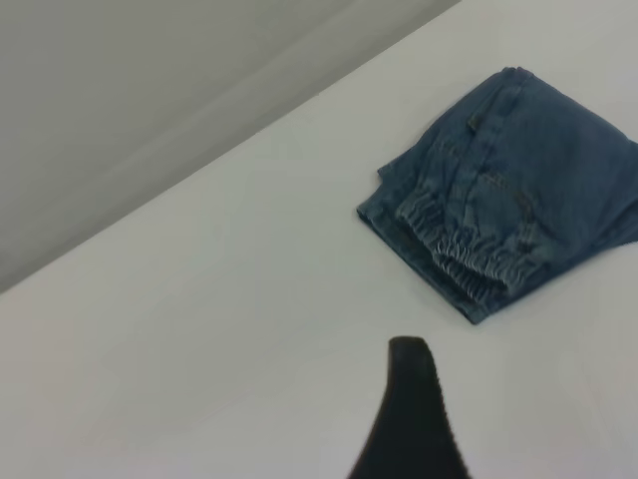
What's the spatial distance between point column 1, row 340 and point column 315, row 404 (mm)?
Estimated: 375 mm.

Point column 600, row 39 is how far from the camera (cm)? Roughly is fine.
Maybe 76 cm.

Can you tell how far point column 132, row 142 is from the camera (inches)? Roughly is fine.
30 in, roughly.

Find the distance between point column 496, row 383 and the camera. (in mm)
582 mm.

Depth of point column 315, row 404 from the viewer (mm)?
Its depth is about 603 mm.

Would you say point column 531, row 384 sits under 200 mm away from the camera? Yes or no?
no

